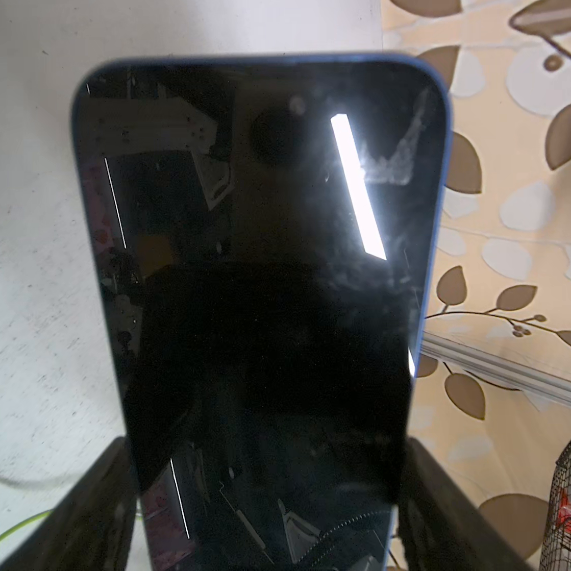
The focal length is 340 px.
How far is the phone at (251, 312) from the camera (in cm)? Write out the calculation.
True size ≈ 7.4 cm
Edges: (103, 312), (421, 312)
Size in the image = 421 - 103 = 318 px
Distance from the camera = focal length * true size / size in the image = 340 * 7.4 / 318 = 7.9 cm
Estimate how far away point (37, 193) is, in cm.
17.1
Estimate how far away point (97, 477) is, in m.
0.077
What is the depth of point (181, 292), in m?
0.078
